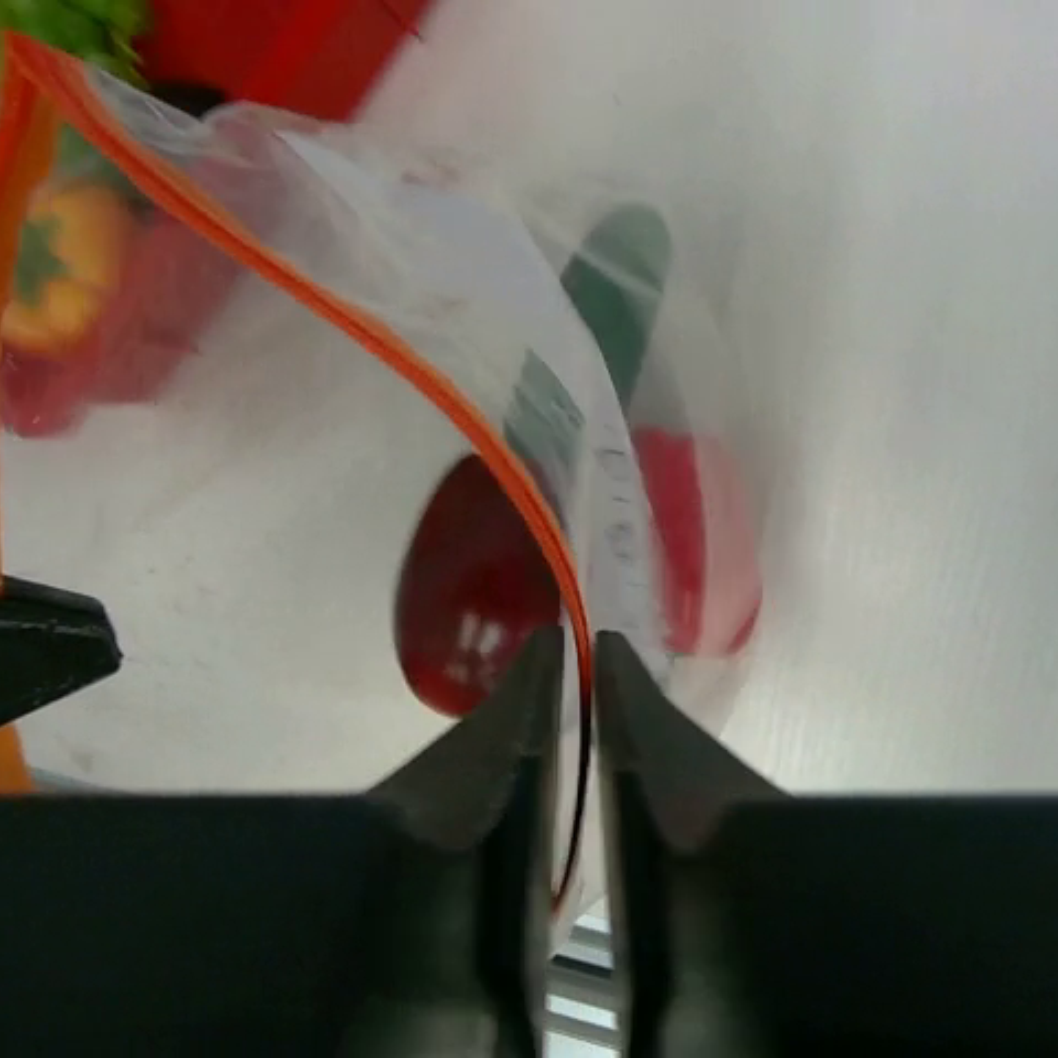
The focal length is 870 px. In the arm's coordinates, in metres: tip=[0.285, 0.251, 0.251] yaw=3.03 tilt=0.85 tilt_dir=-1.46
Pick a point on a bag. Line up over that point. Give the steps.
Bag: at (221, 342)
Going straight down, the gripper lands at: (714, 556)
Gap right in the picture ≈ -0.236 m
Gap up in the picture ≈ 0.103 m
Picture right, in the arm's axes = (cos(yaw), sin(yaw)) = (cos(3.03), sin(3.03)) = (-0.994, 0.111)
Picture up, in the arm's axes = (-sin(yaw), cos(yaw)) = (-0.111, -0.994)
Move = gap right × picture right + gap up × picture up = -0.236 × (-0.994, 0.111) + 0.103 × (-0.111, -0.994) = (0.223, -0.129) m
Target = tip + move = (0.285, 0.251) + (0.223, -0.129) = (0.508, 0.122) m
Distance to move = √(0.223² + (-0.129)²) = 0.258 m
Lined up before moving (within 0.02 m)? 0.258 ≥ 0.02, so no
